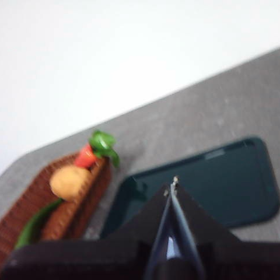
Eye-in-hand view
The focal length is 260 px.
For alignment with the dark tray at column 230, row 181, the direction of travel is right.
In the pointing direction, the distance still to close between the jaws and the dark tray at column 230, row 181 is 22.1 cm.
